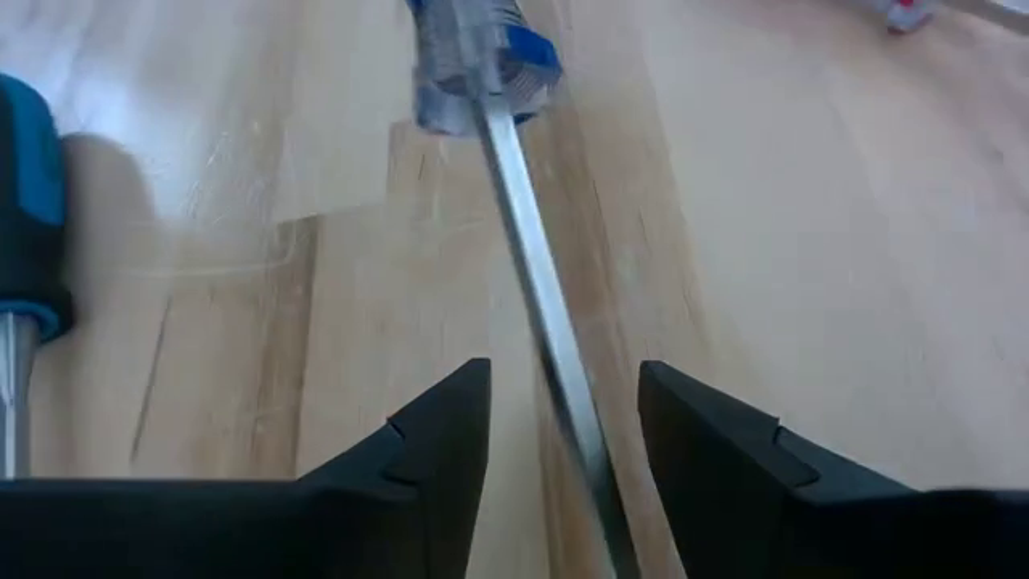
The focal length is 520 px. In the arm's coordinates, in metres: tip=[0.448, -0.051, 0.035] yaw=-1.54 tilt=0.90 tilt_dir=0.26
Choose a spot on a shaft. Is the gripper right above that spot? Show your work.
Shaft: pixel (573, 420)
Spot straight below the gripper: (584, 411)
Offset right in the image ≈ -0.003 m
Offset up in the image ≈ -0.002 m
Image right, in the arm's axes = (cos(yaw), sin(yaw)) = (cos(-1.54), sin(-1.54)) = (0.031, -1.000)
Image up, in the arm's axes = (-sin(yaw), cos(yaw)) = (1.000, 0.031)
Move = offset right * image right + offset up * image up = -0.003 * (0.031, -1.000) + (-0.002) * (1.000, 0.031) = (-0.002, 0.003) m
Target = tip + move = (0.448, -0.051) + (-0.002, 0.003) = (0.446, -0.048) m
Distance to move = sqrt((-0.002)^2 + 0.003^2) = 0.004 m
Lined up (within 0.02 m)? 0.004 < 0.02, so yes
